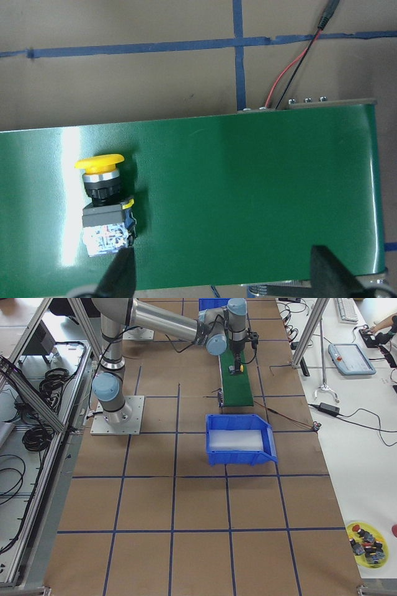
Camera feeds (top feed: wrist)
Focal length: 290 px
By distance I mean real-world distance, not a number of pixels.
- distance the spot at <247, 245> and the spot at <128, 104>
- 0.20m.
- Which of these is closer to the viewer: the yellow button near <105, 204> or the spot at <128, 104>?
- The yellow button near <105, 204>.
- I need to know which is nearer the camera, the spot at <100, 74> or the spot at <196, 219>.
- The spot at <196, 219>.
- Give the depth of the spot at <109, 95> relative to the camera.
- 0.33m.
- In this picture, how far from the camera is the spot at <247, 245>?
- 0.26m.
- The spot at <347, 83> — depth?
- 0.32m.
- How far is the spot at <162, 241> from where the picture was taken?
- 0.26m.
